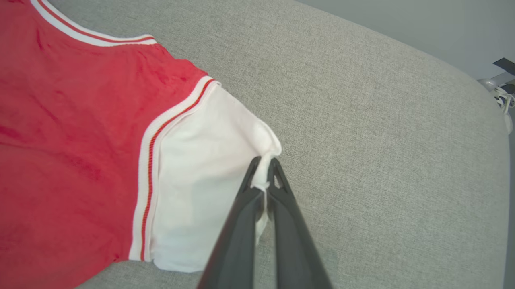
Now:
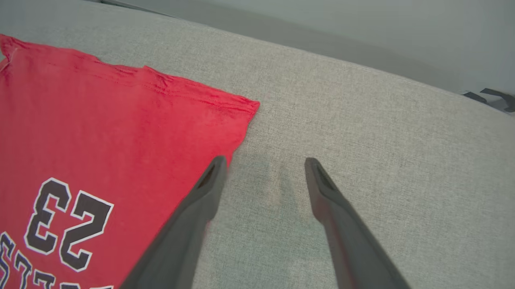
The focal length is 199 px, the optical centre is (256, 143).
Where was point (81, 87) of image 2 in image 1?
out of view
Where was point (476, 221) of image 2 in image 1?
[449, 148]
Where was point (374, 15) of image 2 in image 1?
out of view
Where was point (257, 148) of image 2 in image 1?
[236, 54]
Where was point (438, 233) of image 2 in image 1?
[413, 153]
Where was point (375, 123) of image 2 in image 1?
[351, 49]
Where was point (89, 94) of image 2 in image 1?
out of view
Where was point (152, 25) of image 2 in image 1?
out of view
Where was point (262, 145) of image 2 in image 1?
[240, 52]
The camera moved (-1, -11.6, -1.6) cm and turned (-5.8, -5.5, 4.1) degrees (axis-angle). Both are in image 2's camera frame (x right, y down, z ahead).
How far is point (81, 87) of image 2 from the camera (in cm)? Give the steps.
Match in image 1: out of view, so can't triangulate
Depth by eye ≈ 21.8 cm
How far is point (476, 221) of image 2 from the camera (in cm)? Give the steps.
Match in image 1: (449, 148)
Lens distortion: too large to triangulate
Depth by eye ≈ 20.3 cm
